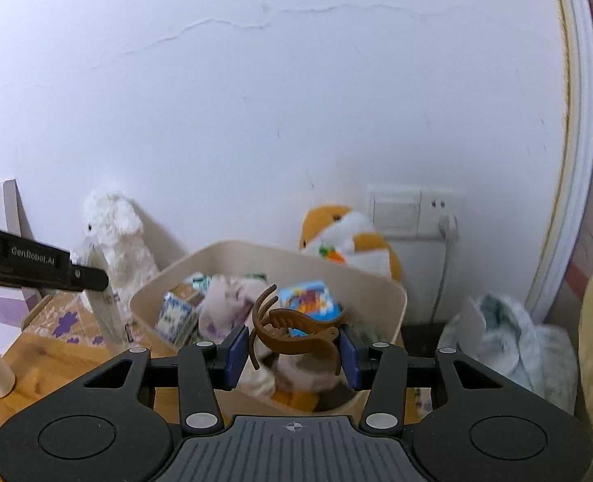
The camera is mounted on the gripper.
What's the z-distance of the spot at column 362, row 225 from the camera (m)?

It's about 0.425 m away.

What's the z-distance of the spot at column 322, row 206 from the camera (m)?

It's about 0.453 m away.

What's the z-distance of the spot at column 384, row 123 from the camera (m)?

It's about 0.415 m away.

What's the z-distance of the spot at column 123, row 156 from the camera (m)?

It's about 0.462 m away.

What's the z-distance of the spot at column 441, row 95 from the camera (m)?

It's about 0.383 m away.

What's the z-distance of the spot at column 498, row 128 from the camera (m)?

It's about 0.389 m away.

